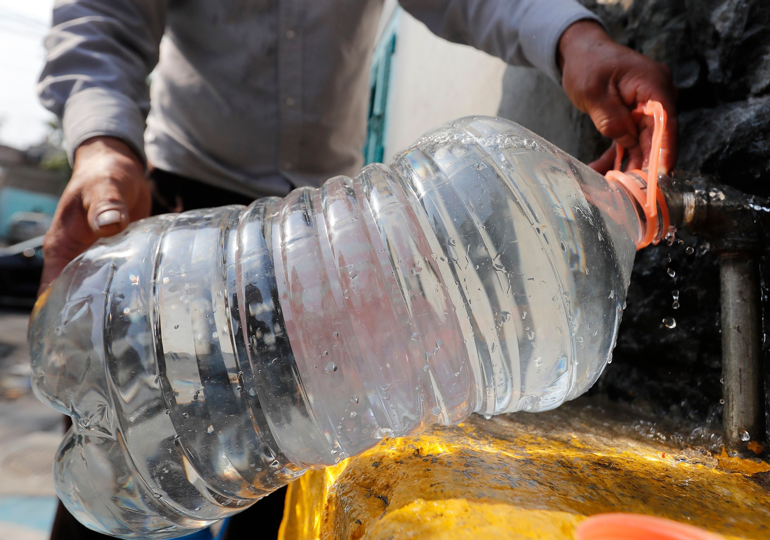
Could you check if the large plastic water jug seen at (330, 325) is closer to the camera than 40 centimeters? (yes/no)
Yes.
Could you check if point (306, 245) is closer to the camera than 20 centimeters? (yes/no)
No.
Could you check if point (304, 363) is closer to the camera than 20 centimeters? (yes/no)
No.
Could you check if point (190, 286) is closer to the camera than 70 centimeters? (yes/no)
Yes.
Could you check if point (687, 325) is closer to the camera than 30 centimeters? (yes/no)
No.
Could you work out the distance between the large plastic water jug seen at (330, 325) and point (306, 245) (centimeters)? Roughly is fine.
5 centimeters.
